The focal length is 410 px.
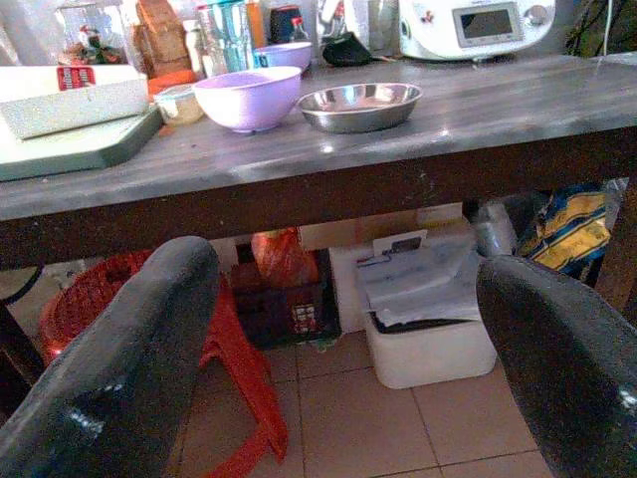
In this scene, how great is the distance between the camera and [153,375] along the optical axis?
2.53 inches

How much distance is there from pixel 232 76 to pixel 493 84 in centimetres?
38.4

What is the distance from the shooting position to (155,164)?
45.4cm

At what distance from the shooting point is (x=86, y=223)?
1.350ft

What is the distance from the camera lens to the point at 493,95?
55.1cm

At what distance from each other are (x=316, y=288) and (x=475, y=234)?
1.434ft

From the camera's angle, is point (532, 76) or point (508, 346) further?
point (532, 76)

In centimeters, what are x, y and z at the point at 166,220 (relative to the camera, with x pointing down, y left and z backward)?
(-1.8, 16.3, -42.1)

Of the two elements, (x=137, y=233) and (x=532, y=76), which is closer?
(x=137, y=233)

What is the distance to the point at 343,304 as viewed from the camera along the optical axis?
3.562 ft

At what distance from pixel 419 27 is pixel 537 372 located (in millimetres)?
797

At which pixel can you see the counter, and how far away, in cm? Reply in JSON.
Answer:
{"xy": [328, 165], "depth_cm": 41.0}

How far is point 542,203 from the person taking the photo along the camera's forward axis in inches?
38.30

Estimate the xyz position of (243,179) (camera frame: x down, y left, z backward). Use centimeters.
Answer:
(-5.8, 8.0, -40.6)

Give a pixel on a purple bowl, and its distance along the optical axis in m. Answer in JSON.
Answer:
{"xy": [247, 99], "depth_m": 0.460}

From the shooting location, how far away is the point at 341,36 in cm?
88.9

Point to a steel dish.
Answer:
(360,105)

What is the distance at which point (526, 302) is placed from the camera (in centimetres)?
8.3

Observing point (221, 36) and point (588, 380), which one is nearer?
point (588, 380)

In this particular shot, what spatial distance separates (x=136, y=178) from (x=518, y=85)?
0.53 metres
